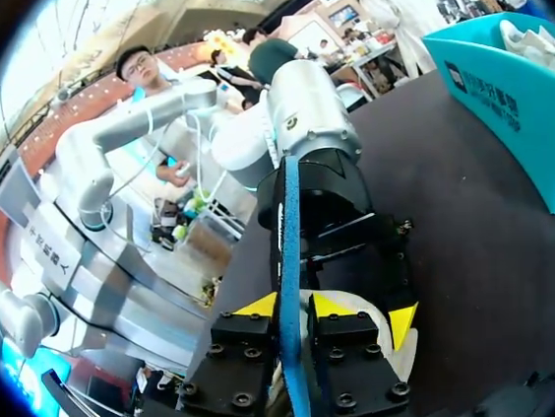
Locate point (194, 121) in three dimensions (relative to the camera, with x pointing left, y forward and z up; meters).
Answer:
(0.250, 0.543, 0.256)

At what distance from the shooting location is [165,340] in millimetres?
547

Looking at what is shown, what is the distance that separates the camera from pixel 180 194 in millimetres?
2180

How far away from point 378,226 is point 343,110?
0.477 feet

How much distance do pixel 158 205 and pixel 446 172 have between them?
2.518m

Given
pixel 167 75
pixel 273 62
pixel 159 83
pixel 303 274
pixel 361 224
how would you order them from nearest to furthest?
pixel 361 224, pixel 303 274, pixel 159 83, pixel 167 75, pixel 273 62

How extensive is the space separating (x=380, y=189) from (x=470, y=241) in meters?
0.172

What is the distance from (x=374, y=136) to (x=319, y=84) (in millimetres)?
243

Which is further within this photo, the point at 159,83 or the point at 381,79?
the point at 381,79

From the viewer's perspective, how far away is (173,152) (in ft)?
2.672

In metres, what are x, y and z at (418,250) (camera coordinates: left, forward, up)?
(-0.153, 0.184, -0.045)

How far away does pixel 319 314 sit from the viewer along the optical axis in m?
0.084

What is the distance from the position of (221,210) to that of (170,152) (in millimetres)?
1271

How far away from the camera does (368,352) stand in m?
0.059

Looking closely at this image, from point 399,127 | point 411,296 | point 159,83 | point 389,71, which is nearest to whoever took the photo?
point 411,296

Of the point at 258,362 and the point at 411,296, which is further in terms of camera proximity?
the point at 411,296

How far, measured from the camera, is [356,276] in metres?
0.230

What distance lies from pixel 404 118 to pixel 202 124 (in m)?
0.519

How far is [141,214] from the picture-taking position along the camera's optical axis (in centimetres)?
212.9

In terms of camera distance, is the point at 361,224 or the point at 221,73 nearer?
the point at 361,224

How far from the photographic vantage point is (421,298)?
0.150 metres

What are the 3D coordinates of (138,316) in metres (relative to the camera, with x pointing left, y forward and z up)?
(0.482, 0.513, -0.353)

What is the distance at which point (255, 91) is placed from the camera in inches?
89.59
